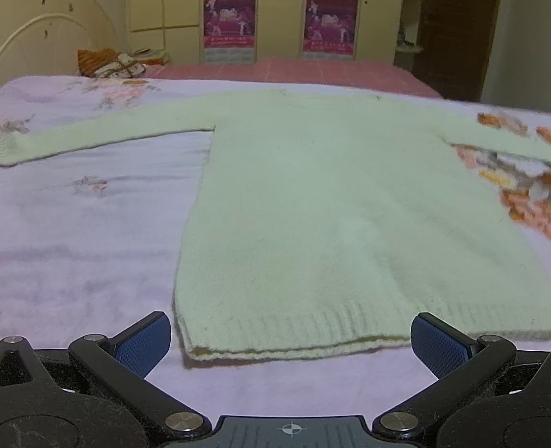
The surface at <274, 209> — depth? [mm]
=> I'd say 371 mm.
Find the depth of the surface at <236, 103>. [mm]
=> 640 mm.
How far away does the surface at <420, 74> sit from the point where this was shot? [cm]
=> Its depth is about 329.7 cm.
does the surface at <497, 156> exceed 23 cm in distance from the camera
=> Yep
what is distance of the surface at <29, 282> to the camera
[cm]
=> It's about 27.7 cm away.
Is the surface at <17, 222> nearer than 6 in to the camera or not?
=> Nope
